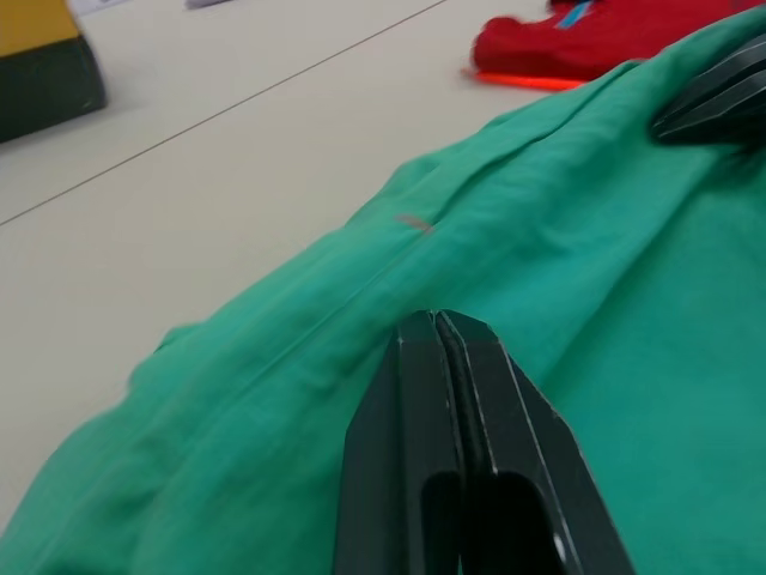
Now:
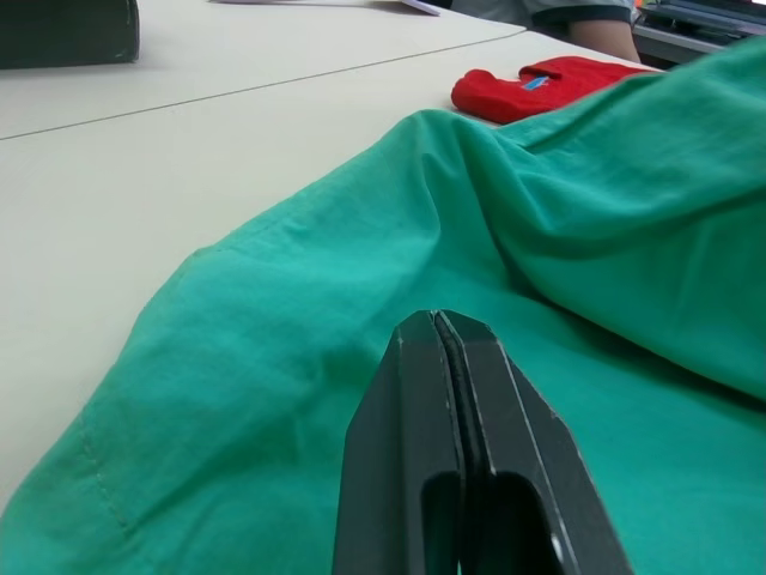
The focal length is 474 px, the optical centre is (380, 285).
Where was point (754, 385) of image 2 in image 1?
out of view
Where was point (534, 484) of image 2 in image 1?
on the gripper
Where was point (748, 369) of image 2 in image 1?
out of view
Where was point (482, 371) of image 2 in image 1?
on the gripper
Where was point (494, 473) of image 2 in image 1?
on the gripper
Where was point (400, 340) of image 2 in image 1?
on the gripper
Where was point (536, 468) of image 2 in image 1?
on the gripper
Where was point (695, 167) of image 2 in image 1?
out of view
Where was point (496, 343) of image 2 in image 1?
on the gripper
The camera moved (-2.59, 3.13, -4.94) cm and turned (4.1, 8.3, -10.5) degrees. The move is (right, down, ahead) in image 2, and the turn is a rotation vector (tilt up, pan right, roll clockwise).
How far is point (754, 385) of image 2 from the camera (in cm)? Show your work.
Same point in image 1: out of view, so can't triangulate
Depth ≈ 13.3 cm
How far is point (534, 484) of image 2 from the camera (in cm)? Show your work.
Same point in image 1: it moves with the camera, so can't triangulate
Depth ≈ 5.7 cm
